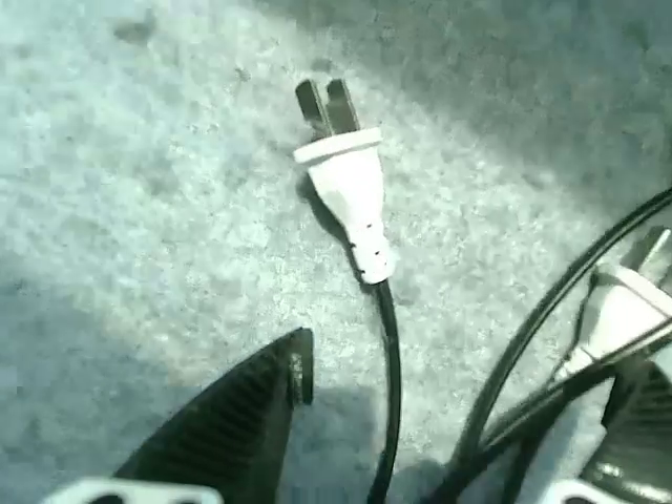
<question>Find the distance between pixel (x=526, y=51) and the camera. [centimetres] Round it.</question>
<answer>14 centimeters</answer>
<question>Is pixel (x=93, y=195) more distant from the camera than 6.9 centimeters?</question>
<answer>Yep</answer>
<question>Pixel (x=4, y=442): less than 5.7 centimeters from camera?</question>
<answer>Nope</answer>
